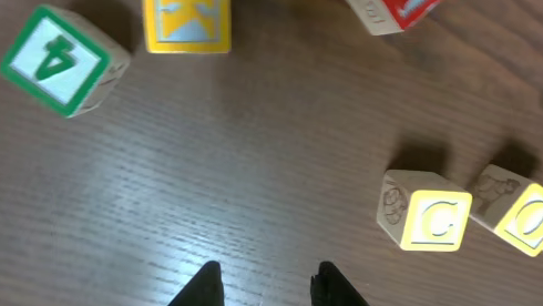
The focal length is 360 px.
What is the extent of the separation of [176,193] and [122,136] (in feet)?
0.122

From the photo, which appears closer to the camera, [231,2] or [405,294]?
[231,2]

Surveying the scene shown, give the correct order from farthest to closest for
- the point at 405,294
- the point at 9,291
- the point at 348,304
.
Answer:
the point at 405,294, the point at 9,291, the point at 348,304

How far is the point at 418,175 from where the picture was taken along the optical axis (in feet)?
0.600

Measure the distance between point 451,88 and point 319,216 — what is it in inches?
3.66

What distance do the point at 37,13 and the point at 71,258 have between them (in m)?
0.118

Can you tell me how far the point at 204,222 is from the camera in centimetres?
18.3

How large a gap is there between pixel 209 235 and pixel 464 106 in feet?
0.480

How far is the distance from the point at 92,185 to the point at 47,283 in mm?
60

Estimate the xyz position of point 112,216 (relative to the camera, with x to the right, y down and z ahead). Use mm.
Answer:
(-79, 32, 176)

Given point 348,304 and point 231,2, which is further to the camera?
point 231,2

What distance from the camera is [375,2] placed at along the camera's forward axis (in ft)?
0.468

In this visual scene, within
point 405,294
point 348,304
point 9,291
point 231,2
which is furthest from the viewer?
point 405,294

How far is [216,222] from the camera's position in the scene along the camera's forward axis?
18.4 cm

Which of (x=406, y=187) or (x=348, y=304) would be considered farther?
(x=406, y=187)

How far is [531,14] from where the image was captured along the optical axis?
0.177m

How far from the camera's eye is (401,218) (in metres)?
0.167

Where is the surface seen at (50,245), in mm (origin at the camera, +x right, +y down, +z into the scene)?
(-110, 46, 176)

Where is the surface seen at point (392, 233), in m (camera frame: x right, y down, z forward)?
(0.059, 0.039, 0.175)

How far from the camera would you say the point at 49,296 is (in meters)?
0.183

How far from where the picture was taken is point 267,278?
19.6 cm

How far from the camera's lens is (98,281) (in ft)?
0.603

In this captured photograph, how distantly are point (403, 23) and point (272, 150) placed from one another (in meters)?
0.080
